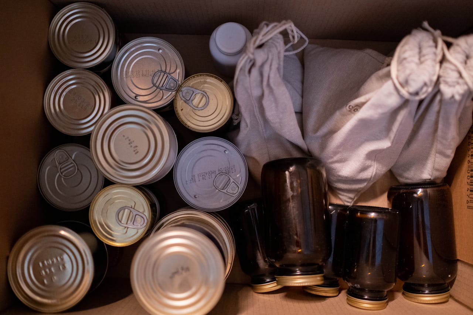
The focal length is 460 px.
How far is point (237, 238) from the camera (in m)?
0.485
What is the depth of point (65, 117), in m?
0.479
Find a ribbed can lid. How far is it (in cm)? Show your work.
Position in the image: (133, 146)
Edges: (92, 134), (175, 156)
Span in the image = √((175 - 92)² + (156 - 134)²) = 86 px
Real span ≈ 8.0 cm
Depth = focal length · real span / span in the image = 460 · 8.0 / 86 = 42.8 cm
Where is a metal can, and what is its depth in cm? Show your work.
Position in the image: (177, 272)
Edges: (131, 269), (224, 276)
Span in the image = √((224 - 131)² + (276 - 269)²) = 93 px
Real span ≈ 8.1 cm
Depth = focal length · real span / span in the image = 460 · 8.1 / 93 = 40.1 cm
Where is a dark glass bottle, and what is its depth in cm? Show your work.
Position in the image: (296, 220)
Edges: (291, 158), (300, 285)
Span in the image = √((300 - 291)² + (285 - 158)²) = 127 px
Real span ≈ 12.0 cm
Depth = focal length · real span / span in the image = 460 · 12.0 / 127 = 43.5 cm
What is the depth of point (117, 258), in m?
0.523
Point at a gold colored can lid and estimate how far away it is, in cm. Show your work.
Position in the image: (50, 269)
Edges: (34, 309), (67, 228)
Span in the image = √((67 - 34)² + (309 - 228)²) = 87 px
Real span ≈ 8.2 cm
Depth = focal length · real span / span in the image = 460 · 8.2 / 87 = 43.4 cm
